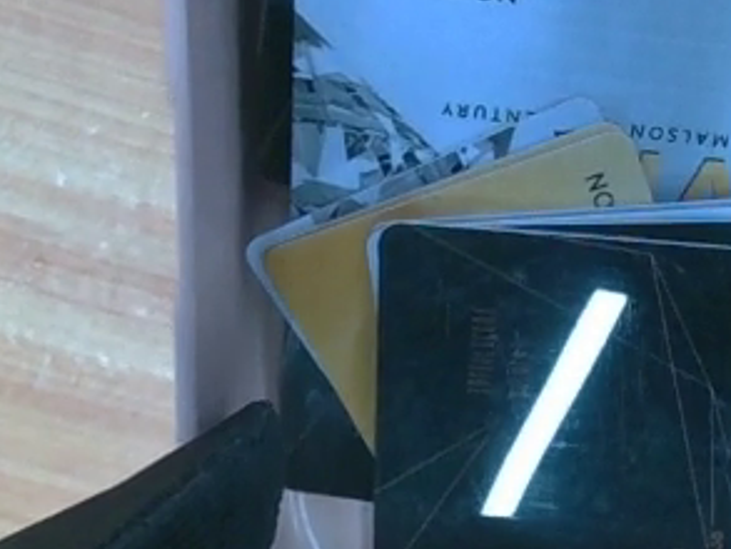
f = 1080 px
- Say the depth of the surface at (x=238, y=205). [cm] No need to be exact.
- Roughly 15 centimetres.
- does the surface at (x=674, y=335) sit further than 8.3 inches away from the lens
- No.
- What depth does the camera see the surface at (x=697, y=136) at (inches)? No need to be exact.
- Roughly 5 inches.
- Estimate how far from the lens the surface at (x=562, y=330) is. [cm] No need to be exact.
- Roughly 15 centimetres.
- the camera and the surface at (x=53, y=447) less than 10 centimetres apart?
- No.
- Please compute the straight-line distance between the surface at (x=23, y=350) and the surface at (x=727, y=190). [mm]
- Roughly 119 millimetres.
